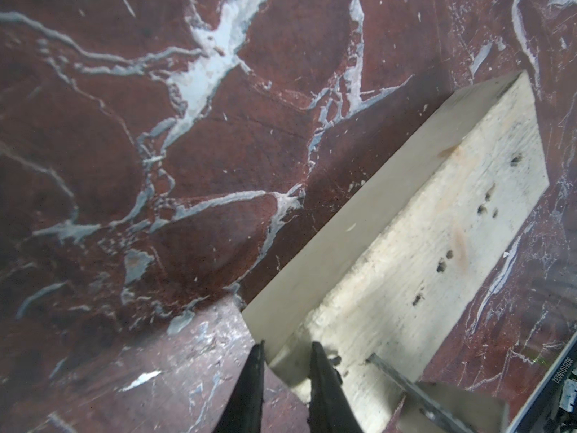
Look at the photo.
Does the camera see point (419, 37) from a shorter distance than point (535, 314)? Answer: yes
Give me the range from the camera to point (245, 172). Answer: 11.7 centimeters
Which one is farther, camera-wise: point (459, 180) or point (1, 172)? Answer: point (459, 180)
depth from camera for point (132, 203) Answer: 9.9 centimeters
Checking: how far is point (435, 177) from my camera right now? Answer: 11.3 centimeters
